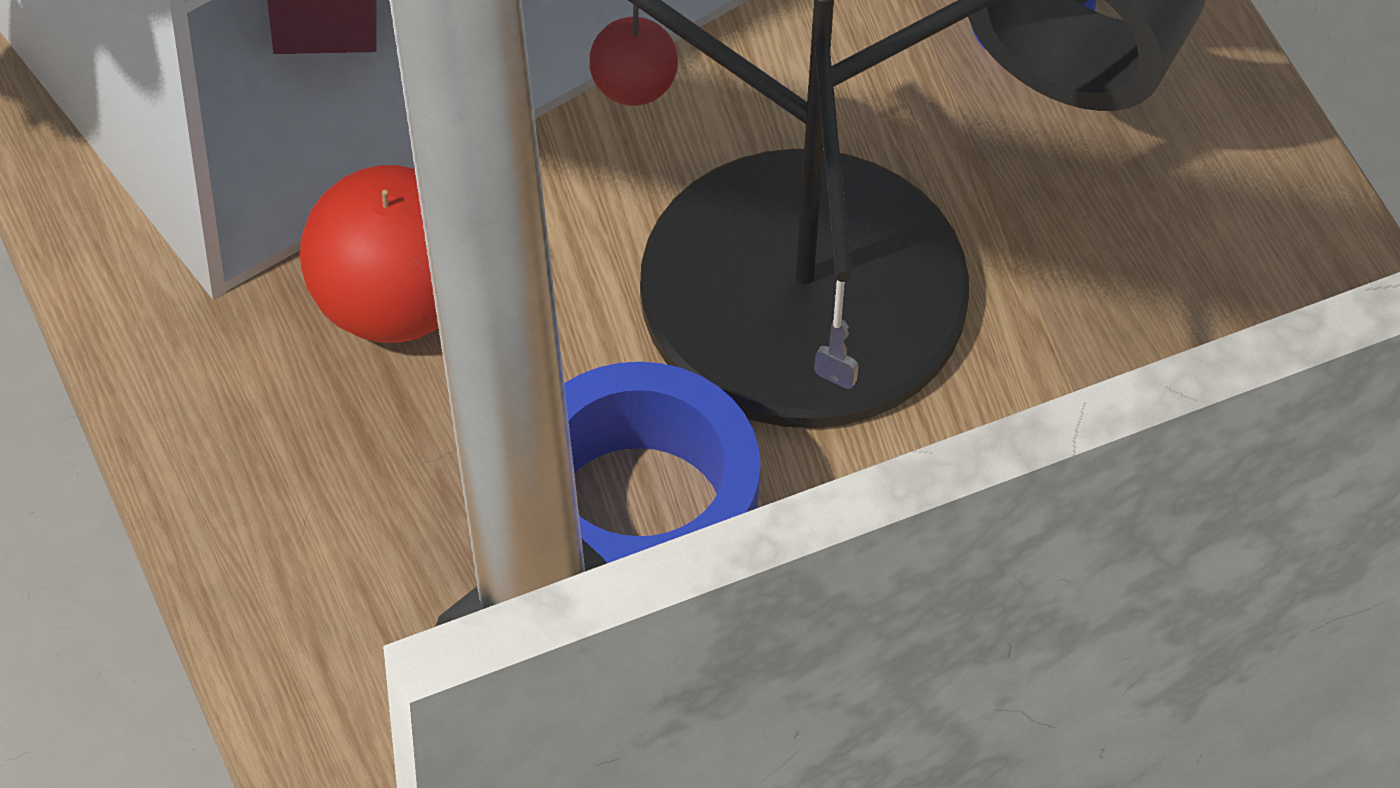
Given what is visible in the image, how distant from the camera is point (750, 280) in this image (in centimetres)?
187.4

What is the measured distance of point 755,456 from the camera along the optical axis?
1.781 meters

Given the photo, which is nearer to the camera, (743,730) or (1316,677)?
(743,730)

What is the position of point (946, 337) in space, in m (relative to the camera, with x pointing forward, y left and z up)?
(1.859, -0.113, 0.026)

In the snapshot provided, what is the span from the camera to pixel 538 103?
1937mm

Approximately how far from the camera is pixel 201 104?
1933 mm

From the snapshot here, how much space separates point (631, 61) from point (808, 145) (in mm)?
87

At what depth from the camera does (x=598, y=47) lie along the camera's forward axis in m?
1.797

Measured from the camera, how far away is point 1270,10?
3181 millimetres

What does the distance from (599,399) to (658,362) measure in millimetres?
75

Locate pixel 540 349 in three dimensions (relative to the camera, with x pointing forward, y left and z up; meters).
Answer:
(1.493, 0.059, 0.016)

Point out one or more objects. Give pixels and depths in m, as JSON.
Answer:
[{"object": "key", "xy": [836, 359], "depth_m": 1.708}]

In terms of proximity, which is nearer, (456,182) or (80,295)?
(456,182)

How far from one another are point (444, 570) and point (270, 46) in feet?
0.997

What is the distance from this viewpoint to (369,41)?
6.383 feet

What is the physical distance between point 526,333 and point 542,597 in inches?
13.18

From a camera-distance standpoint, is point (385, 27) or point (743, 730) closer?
point (743, 730)

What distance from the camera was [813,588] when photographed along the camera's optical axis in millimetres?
1183
